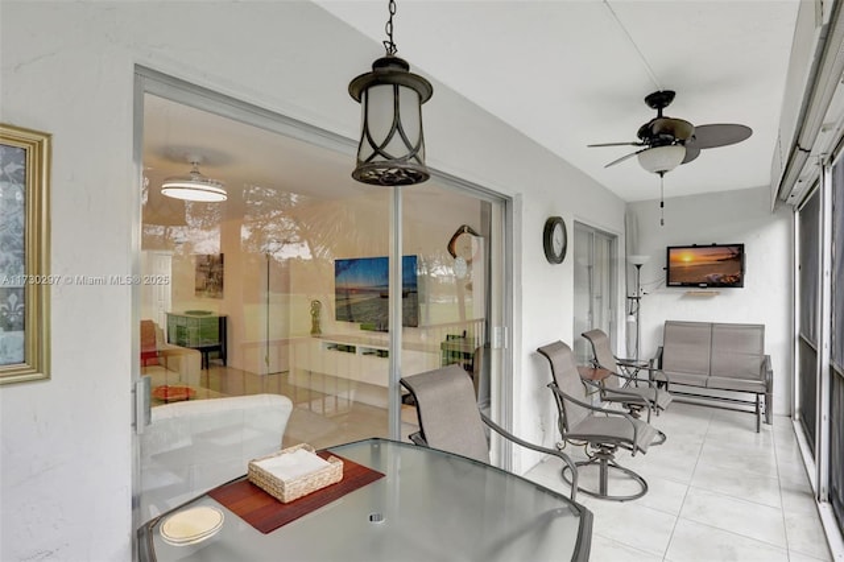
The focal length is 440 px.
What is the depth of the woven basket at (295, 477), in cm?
131.2
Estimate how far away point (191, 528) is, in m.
1.14
